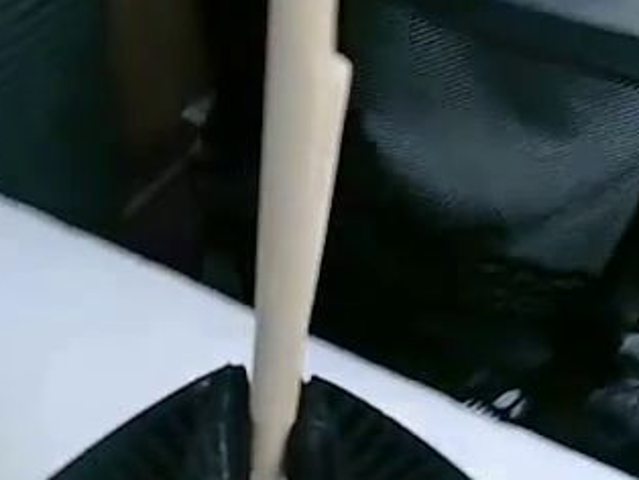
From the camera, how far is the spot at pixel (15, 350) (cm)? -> 51.4 centimetres
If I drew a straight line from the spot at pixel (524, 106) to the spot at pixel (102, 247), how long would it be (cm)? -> 31.2 centimetres
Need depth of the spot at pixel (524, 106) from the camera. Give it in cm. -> 66.4 centimetres
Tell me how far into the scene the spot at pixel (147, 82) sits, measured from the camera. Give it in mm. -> 1418 millimetres
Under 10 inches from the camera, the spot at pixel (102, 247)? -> no
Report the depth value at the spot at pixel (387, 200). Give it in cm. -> 78.3 centimetres
